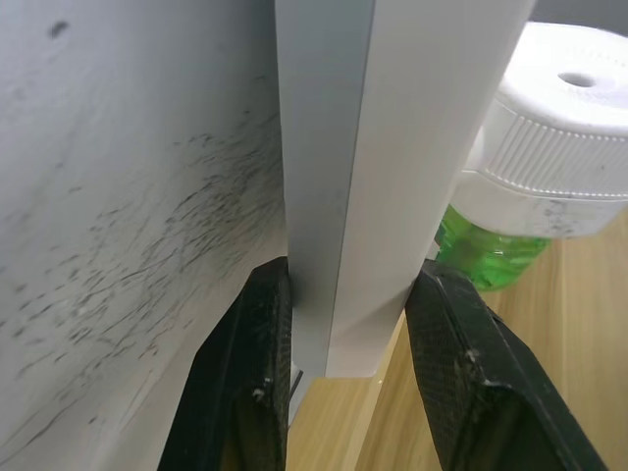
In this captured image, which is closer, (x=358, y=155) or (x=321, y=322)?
(x=358, y=155)

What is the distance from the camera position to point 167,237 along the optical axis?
0.287ft

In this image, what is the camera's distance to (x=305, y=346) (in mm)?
106

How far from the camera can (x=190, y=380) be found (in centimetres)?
6.3

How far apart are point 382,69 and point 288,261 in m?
0.04

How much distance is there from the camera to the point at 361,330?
0.10m

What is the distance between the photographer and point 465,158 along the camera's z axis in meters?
0.07

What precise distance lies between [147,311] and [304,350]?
0.04 meters

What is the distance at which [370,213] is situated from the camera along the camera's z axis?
69 mm

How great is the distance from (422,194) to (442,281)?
0.070 feet

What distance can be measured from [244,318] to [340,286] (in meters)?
0.02

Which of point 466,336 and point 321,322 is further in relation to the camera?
point 321,322

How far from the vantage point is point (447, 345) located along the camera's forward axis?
66 mm

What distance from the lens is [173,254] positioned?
9.2cm

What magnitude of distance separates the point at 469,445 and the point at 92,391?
8.0cm

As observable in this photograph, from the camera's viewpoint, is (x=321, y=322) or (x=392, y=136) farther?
(x=321, y=322)

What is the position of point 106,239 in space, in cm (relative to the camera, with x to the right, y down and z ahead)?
(-3.8, 0.1, 7.2)

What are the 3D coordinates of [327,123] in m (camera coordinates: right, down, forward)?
(0.002, -0.017, 0.059)

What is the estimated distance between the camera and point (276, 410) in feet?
0.21

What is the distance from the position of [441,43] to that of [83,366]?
0.09 metres

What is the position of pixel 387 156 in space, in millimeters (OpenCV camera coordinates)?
(12, -12, 61)
